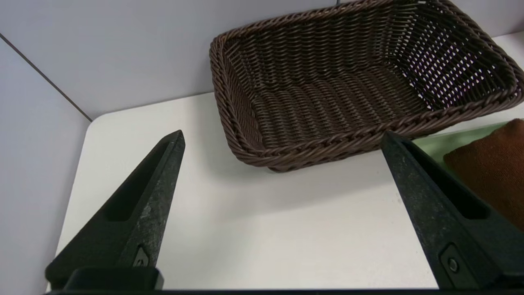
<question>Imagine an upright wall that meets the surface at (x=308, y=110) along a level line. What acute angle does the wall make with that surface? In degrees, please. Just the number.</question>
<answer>89</answer>
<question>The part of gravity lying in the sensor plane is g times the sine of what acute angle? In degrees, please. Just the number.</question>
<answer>33</answer>
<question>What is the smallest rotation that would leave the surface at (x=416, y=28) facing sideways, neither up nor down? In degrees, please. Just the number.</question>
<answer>11</answer>
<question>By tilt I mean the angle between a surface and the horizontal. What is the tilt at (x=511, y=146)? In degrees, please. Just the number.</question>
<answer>29</answer>
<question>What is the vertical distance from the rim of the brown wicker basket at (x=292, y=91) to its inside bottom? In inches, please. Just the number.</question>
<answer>3.7</answer>
